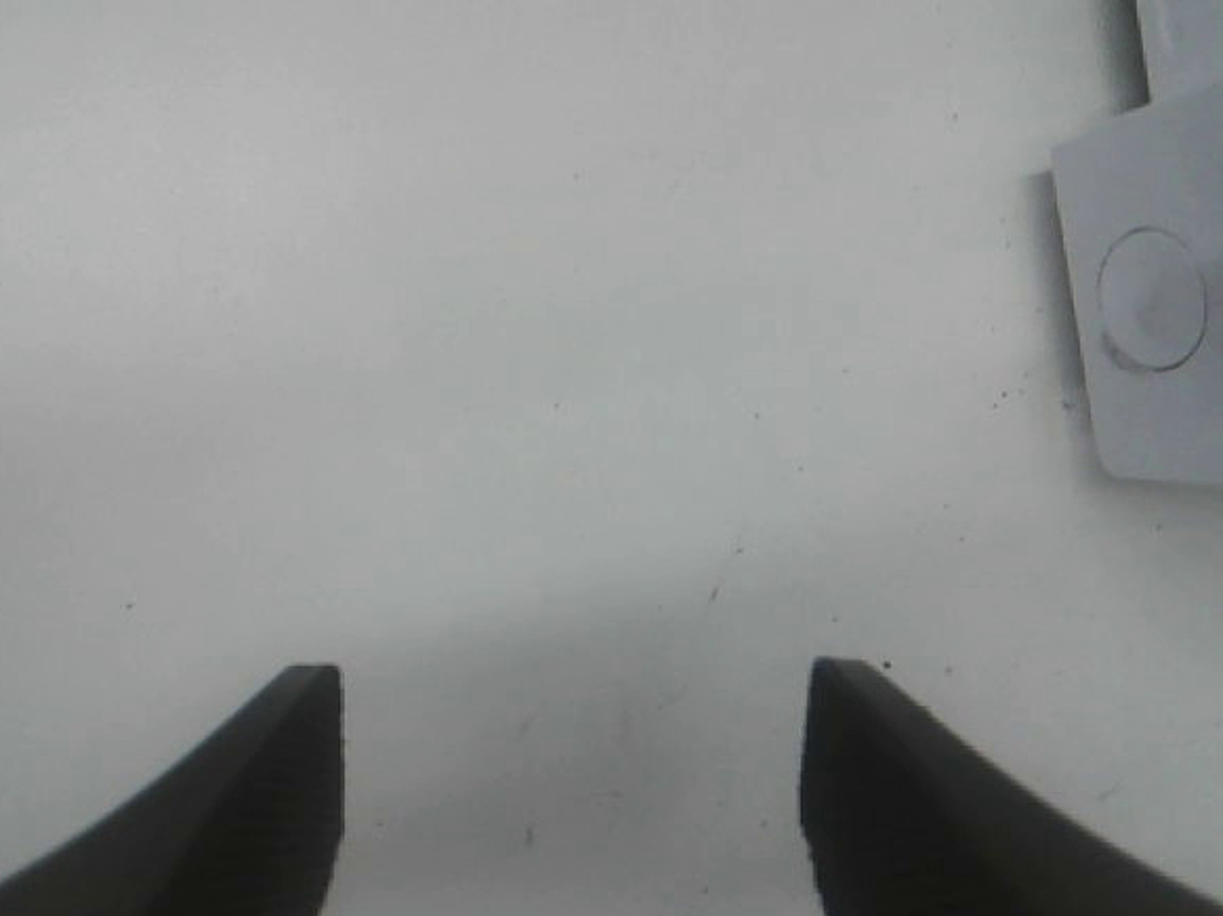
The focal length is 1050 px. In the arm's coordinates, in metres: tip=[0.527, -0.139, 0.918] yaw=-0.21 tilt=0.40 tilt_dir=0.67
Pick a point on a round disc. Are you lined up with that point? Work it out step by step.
Round disc: at (1154, 316)
Spot straight below the gripper: (402, 554)
Offset right in the picture ≈ 0.179 m
Offset up in the picture ≈ 0.063 m
Picture right, in the arm's axes = (cos(yaw), sin(yaw)) = (cos(-0.21), sin(-0.21)) = (0.978, -0.208)
Picture up, in the arm's axes = (-sin(yaw), cos(yaw)) = (0.208, 0.978)
Move = offset right × picture right + offset up × picture up = 0.179 × (0.978, -0.208) + 0.063 × (0.208, 0.978) = (0.188, 0.024) m
Target = tip + move = (0.527, -0.139) + (0.188, 0.024) = (0.715, -0.115) m
Length of the move = √(0.188² + 0.024²) = 0.190 m
Lined up (within 0.02 m)? 0.190 ≥ 0.02, so no
